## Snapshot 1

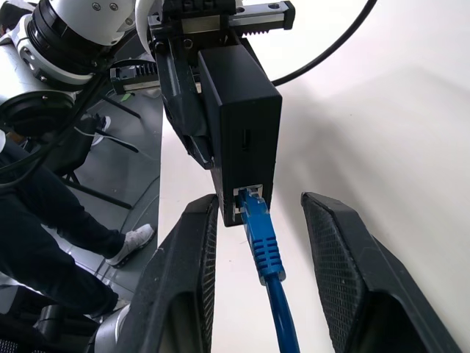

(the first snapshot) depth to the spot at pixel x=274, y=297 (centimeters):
8.0
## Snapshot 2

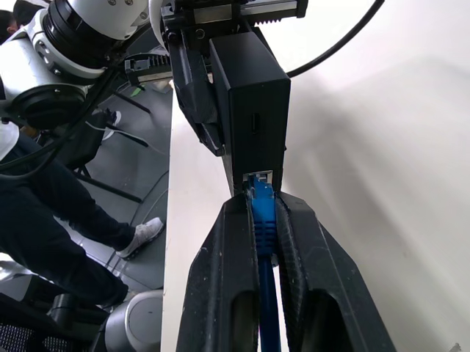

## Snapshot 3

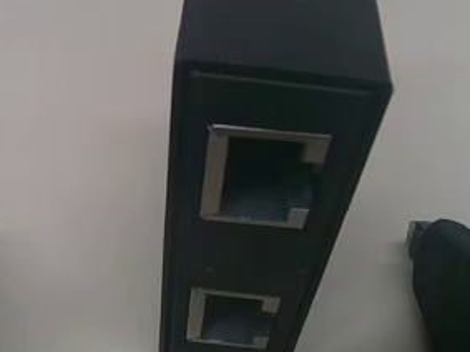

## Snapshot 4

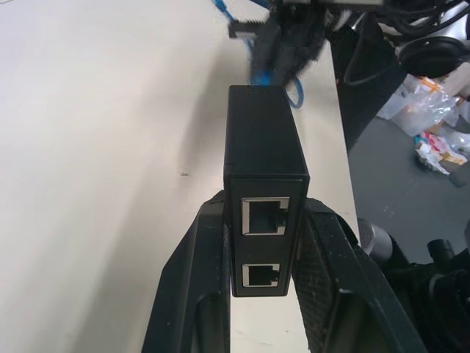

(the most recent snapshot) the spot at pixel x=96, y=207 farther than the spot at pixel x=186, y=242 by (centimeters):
11.1
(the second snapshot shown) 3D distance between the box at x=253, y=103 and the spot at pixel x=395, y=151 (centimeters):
16.4
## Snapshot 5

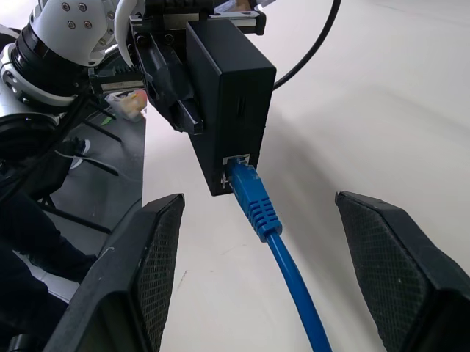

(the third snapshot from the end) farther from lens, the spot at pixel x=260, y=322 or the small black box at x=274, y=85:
spot at pixel x=260, y=322
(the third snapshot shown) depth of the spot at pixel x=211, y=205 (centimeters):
7.1
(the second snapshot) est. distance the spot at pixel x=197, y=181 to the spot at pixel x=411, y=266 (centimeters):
20.0
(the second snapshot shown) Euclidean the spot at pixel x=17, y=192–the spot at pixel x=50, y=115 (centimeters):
74.6
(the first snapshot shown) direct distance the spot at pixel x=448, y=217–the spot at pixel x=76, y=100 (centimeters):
28.6
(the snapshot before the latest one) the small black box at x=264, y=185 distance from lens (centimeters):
7.2
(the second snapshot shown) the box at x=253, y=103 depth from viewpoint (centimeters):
8.5
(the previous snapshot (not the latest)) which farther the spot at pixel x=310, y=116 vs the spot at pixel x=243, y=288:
spot at pixel x=310, y=116
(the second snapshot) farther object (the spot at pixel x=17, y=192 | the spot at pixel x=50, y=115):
spot at pixel x=17, y=192
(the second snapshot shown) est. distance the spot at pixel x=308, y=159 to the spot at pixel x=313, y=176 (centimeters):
2.0
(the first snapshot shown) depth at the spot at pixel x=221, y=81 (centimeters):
9.3
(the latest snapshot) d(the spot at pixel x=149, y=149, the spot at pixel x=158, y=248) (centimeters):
35.7
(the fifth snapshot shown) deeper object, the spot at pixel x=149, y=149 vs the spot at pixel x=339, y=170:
spot at pixel x=149, y=149
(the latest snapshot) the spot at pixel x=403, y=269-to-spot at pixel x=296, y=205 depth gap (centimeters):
18.5
